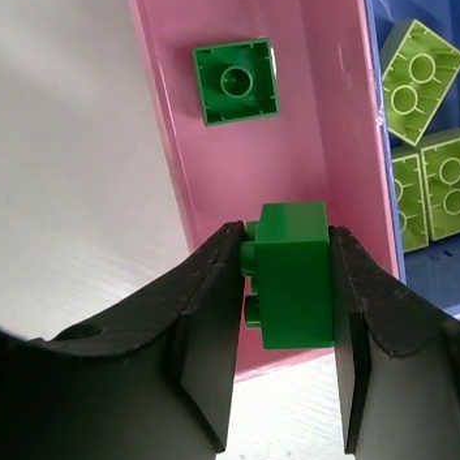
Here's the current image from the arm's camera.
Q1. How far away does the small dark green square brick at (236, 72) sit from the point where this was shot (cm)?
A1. 21.3 centimetres

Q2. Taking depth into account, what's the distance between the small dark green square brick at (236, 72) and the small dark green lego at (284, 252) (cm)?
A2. 11.0 centimetres

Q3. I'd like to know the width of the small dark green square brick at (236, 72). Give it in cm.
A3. 3.1 centimetres

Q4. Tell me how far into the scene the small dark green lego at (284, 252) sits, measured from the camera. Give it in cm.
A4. 12.6 centimetres

